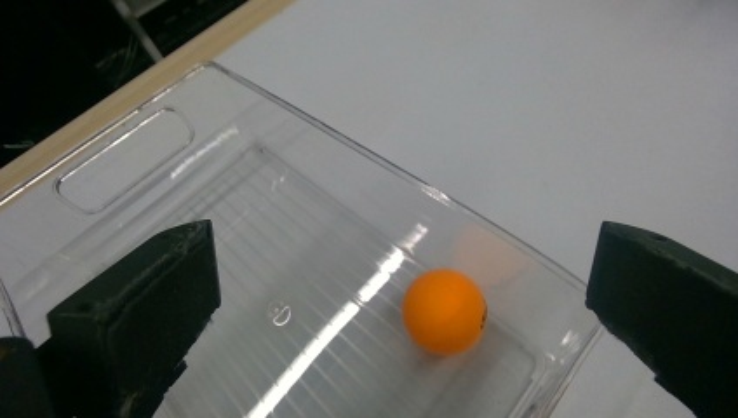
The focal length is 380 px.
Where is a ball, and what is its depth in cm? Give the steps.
Position in the image: (444, 310)
Edge pixels: (444, 269), (444, 356)
Size in the image = 356 − 269 = 87 px
Actual size ≈ 4.0 cm
Depth = focal length × actual size / size in the image = 380 × 4.0 / 87 = 17.5 cm
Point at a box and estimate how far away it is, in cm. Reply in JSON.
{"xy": [131, 161], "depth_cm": 30.8}
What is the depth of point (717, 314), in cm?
6.1
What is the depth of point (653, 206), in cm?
22.6
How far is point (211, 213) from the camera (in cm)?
27.4
